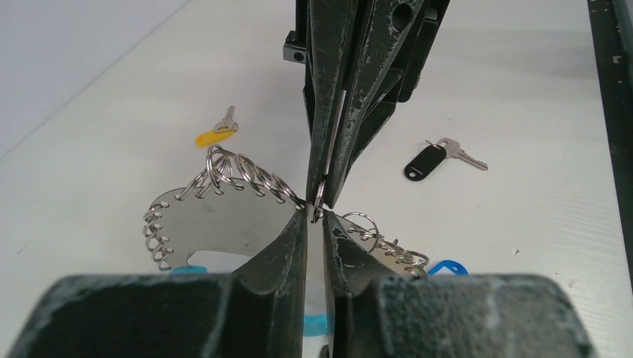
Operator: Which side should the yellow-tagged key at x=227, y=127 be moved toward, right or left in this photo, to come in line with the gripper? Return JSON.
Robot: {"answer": "right"}
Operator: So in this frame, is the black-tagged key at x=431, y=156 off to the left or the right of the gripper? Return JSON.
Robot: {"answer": "right"}
